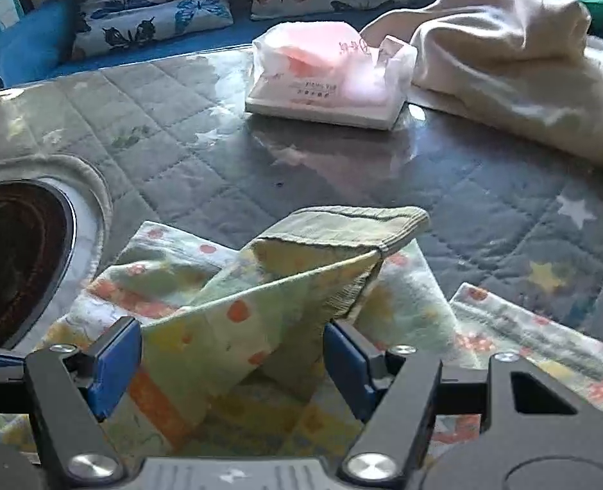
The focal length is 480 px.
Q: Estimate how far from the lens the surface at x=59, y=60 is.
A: 150.9 cm
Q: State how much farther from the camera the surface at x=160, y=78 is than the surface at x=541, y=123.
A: 17.1 cm
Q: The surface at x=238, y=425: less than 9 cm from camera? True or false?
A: false
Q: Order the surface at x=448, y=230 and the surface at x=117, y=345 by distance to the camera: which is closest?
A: the surface at x=117, y=345
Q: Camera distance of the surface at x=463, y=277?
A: 23.6 cm
